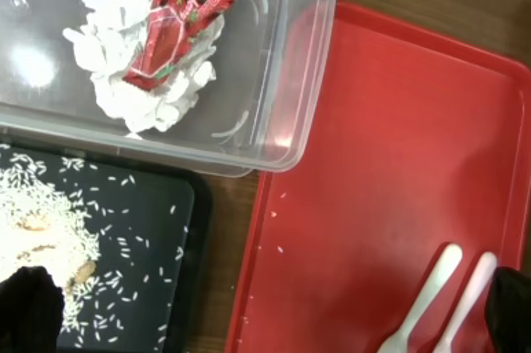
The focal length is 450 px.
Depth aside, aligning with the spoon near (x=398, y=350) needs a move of 0.119 meters to the right and 0.302 meters down.
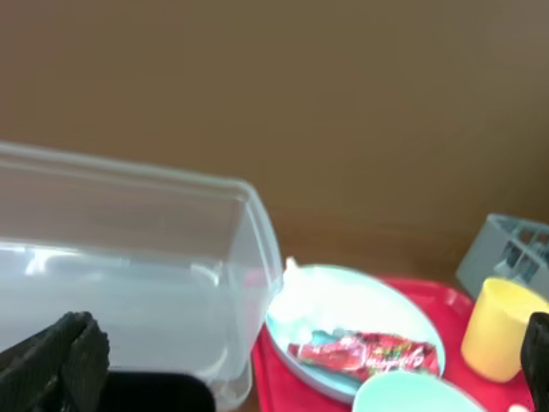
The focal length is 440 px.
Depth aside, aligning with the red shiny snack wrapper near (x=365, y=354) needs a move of 0.045 meters to the right and 0.236 meters down.
